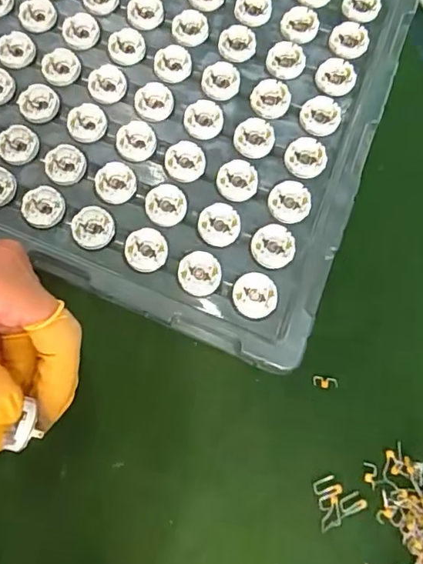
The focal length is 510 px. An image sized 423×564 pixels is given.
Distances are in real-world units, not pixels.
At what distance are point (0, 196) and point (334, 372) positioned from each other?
0.203m

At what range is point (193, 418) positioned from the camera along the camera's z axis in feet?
0.903

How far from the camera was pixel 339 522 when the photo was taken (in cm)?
27.5

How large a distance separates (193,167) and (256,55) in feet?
0.275

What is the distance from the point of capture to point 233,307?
27.7 centimetres

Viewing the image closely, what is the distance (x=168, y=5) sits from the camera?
297 millimetres

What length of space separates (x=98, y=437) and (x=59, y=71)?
0.678 ft

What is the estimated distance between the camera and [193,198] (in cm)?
28.2

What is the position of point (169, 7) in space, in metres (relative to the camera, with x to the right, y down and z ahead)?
(-0.028, -0.177, 0.297)

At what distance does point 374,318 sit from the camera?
284mm

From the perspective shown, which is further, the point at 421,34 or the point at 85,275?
the point at 421,34

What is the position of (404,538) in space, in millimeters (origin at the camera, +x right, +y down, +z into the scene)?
(88, 112, 273)

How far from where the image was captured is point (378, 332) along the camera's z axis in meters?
0.284

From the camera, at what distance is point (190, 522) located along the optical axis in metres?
0.272

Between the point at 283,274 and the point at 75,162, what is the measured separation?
0.131 metres

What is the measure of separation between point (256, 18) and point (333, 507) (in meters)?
0.271

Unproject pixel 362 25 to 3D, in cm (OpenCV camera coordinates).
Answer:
(9.3, -16.1, 29.6)

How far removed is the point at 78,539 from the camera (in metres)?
0.271

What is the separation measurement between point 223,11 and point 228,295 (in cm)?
17.9
